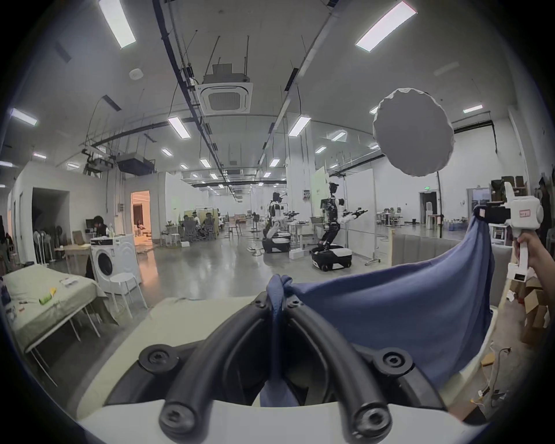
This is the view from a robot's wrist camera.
**Guess how far the spot at (182,240) is from the lens.**
roughly 6.01 metres

**Quick one: depth of the spot at (341,271)?**
roughly 2.61 metres

**Is the spot at (417,247) more than 2.1 metres from where the picture was taken? True or false?**
false

